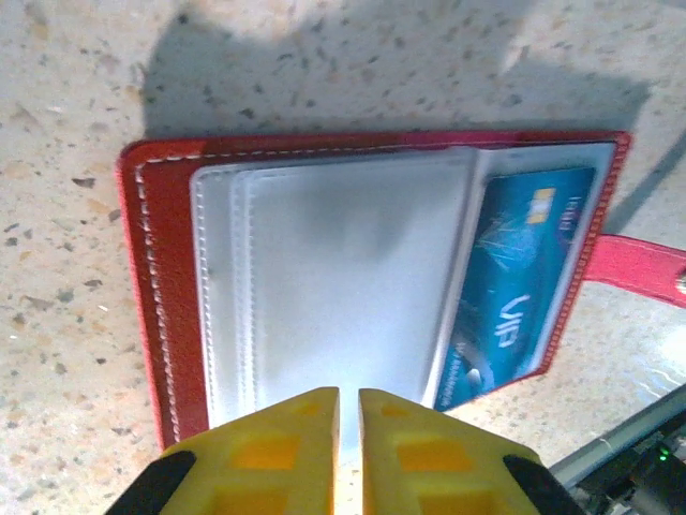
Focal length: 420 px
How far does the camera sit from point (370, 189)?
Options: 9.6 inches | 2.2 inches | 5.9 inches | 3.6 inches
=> 3.6 inches
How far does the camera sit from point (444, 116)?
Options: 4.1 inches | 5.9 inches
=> 4.1 inches
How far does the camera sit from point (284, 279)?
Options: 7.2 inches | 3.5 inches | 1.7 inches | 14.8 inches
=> 3.5 inches
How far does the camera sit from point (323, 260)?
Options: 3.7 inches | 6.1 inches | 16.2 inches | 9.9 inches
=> 3.7 inches
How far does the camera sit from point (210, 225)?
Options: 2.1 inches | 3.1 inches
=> 3.1 inches
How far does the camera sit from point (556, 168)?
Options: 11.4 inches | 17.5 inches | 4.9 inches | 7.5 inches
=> 4.9 inches
